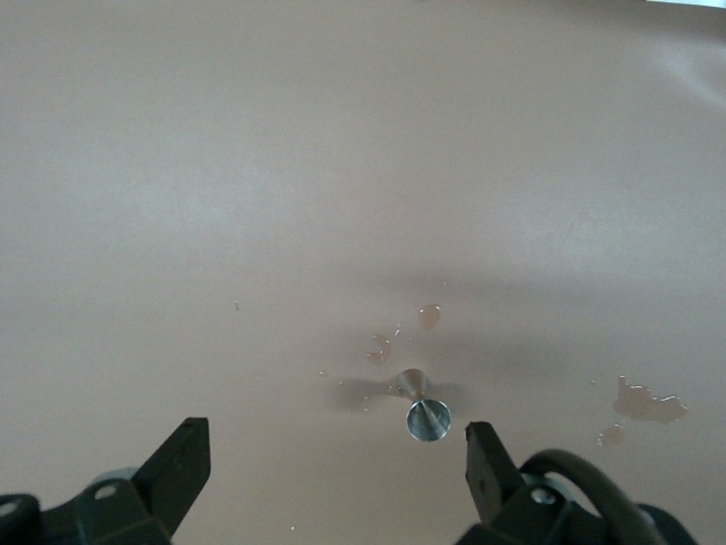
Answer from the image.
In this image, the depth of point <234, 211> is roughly 544 millimetres.
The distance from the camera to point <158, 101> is 526 millimetres.
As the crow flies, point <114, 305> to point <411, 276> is 375 millimetres.
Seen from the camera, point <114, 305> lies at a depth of 545 millimetres.
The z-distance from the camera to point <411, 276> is 566 millimetres.
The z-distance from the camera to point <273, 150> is 540 millimetres.
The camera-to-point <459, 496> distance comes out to 600 millimetres.
